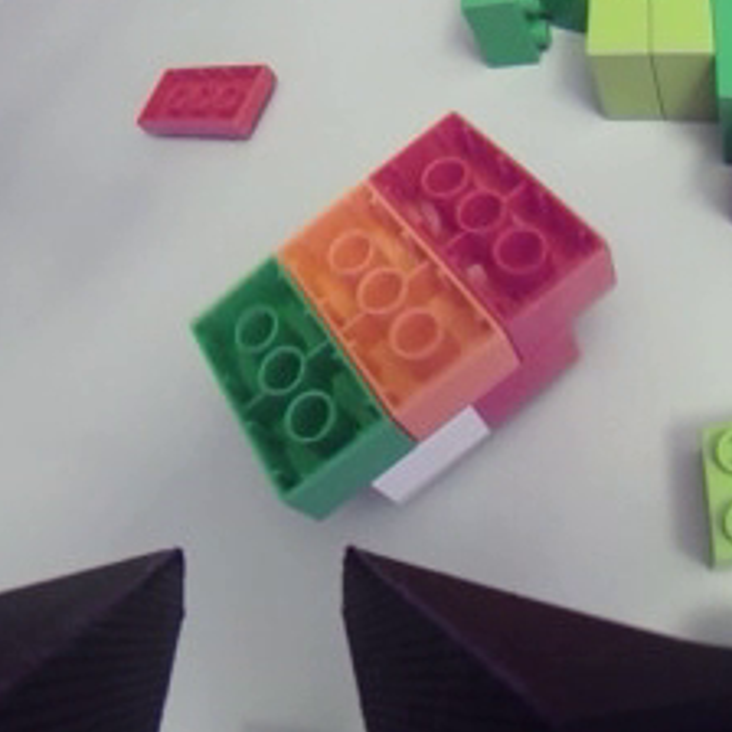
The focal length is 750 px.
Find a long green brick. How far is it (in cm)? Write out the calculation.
Position in the image: (328, 442)
Opposite edges: (245, 427), (341, 354)
Apparent span = √((341 - 245)² + (427 - 354)²) = 121 px
Physical span ≈ 2.8 cm
Distance from the camera = focal length · physical span / apparent span = 750 · 2.8 / 121 = 17.4 cm
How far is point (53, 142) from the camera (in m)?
0.382
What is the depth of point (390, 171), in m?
0.171
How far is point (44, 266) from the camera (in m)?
0.340
